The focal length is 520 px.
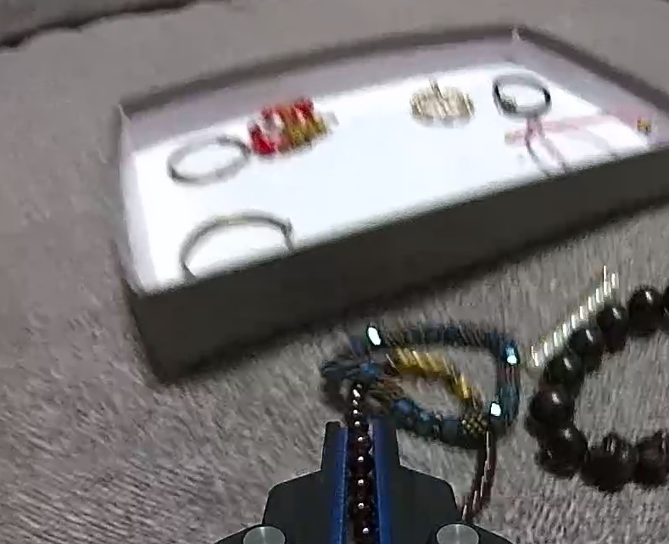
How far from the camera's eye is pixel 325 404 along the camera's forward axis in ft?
0.511

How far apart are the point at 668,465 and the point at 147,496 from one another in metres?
0.148

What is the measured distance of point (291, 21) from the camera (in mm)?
504

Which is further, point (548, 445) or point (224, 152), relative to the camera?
point (224, 152)

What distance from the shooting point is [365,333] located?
176 millimetres

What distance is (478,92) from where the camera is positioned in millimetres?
325

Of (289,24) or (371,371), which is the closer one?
(371,371)

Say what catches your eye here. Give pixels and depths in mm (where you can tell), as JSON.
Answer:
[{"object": "short pearl strand", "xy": [579, 321]}, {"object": "thin dark red bead bracelet", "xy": [486, 479]}, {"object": "grey tray", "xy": [405, 266], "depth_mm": 180}, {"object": "large dark bead bracelet", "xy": [609, 462]}]

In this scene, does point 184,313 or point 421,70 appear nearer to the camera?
point 184,313

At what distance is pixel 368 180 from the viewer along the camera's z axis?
252 millimetres

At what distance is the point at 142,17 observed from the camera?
1.935 ft

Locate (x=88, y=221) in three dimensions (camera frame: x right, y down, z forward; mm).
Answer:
(-123, -27, 241)

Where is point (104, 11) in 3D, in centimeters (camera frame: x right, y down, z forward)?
(-31.4, -35.7, 60.0)

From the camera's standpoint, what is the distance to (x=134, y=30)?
0.538 meters

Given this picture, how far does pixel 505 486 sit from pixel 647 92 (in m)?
0.264

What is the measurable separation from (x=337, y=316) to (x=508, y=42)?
0.288 m

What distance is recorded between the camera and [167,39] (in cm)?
49.3

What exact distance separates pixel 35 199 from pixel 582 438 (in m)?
0.291
